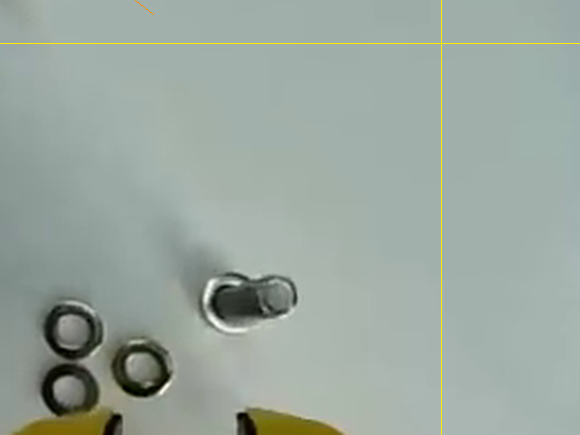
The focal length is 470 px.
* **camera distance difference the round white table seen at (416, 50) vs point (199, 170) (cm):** 4.7
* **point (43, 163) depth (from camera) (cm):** 14.5
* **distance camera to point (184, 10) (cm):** 17.5
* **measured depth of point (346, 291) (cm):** 17.0
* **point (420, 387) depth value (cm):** 17.3
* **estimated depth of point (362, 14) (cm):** 20.4
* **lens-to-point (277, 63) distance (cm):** 18.2
